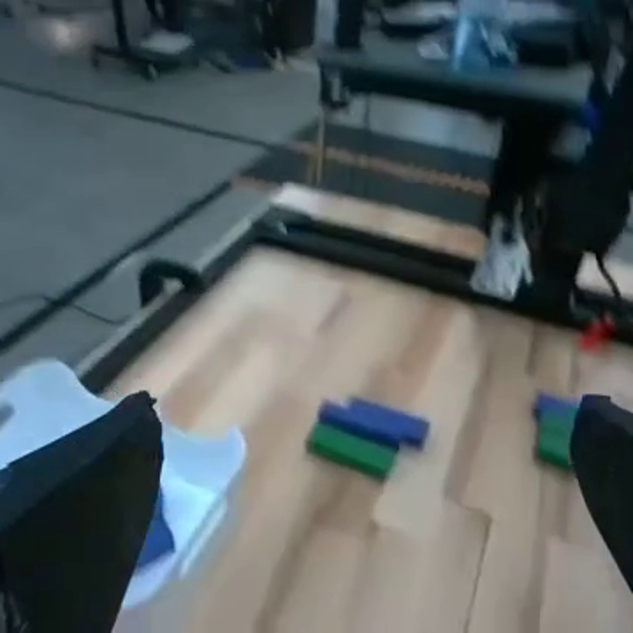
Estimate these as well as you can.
Would you be wrong to say the white bin near (x=39, y=405) is in neither the centre nor the left of the picture?
Options: yes | no
Answer: yes
Sorting detections by x ascending, would the white bin near (x=39, y=405) come after or before an object sitting exactly at the image centre?
Options: before | after
Answer: before
